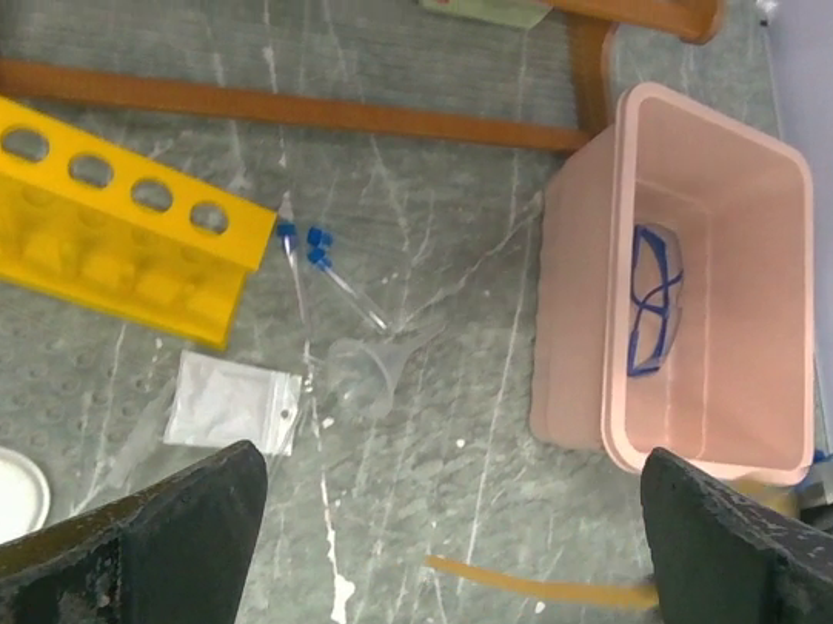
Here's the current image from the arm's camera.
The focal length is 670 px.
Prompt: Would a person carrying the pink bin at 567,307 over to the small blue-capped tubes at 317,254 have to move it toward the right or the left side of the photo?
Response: left

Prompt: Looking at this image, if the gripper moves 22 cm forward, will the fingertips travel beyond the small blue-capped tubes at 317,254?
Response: No

